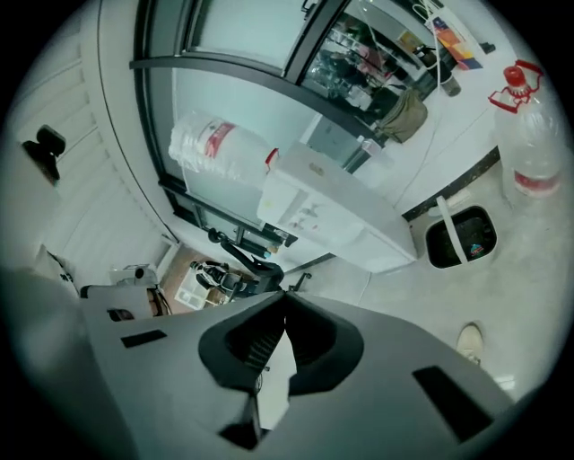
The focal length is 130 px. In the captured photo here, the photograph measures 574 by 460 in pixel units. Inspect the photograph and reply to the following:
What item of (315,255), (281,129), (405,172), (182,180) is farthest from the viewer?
(182,180)

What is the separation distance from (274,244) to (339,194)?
5.928 feet

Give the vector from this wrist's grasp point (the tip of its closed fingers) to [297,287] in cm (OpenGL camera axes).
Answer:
(13.9, -65.9, -144.2)

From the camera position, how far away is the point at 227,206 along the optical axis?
6.048 ft

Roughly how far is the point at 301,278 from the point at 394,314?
115.6 cm

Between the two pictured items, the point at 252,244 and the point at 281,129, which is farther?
the point at 252,244

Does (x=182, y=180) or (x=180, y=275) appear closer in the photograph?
(x=182, y=180)

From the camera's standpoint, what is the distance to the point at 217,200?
1.80 metres

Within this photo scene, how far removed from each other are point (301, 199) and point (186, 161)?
53.3 centimetres

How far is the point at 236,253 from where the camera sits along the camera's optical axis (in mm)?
1220

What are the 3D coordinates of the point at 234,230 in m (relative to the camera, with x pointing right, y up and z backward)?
(-0.953, -0.049, -2.403)

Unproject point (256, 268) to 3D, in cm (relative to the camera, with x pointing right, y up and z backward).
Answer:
(-28.3, -38.9, -126.1)

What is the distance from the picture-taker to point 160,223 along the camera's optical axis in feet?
7.67

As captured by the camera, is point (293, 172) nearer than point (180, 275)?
Yes

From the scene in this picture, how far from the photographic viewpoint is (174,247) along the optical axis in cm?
286.7

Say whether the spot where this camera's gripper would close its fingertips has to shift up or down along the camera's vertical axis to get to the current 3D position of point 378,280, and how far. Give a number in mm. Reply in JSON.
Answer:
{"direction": "down", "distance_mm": 288}

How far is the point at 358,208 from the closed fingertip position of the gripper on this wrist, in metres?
0.49

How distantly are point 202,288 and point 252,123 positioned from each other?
11.251ft

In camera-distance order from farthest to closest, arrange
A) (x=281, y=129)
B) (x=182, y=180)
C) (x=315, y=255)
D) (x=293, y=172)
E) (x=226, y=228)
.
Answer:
1. (x=226, y=228)
2. (x=182, y=180)
3. (x=315, y=255)
4. (x=281, y=129)
5. (x=293, y=172)

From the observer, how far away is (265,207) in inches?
22.18

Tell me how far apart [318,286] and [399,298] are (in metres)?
0.86

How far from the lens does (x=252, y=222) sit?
2.00 metres

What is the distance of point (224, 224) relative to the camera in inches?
91.33

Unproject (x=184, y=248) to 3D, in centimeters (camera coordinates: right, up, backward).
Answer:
(-267.0, -54.0, -304.5)

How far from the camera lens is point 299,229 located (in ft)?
2.06

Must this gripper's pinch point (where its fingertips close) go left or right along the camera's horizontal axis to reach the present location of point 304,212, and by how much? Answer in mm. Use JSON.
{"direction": "right", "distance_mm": 78}

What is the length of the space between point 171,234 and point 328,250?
368.6cm
